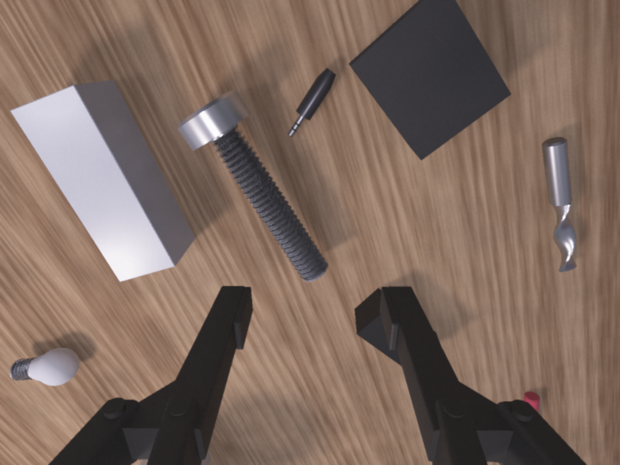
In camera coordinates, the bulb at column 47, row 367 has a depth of 283 millimetres.
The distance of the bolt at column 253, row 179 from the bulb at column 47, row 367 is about 227 millimetres.
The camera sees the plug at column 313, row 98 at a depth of 203 millimetres.
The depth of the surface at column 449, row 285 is 263 millimetres.
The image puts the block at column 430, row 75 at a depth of 178 millimetres.
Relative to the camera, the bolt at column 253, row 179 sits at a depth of 209 millimetres.
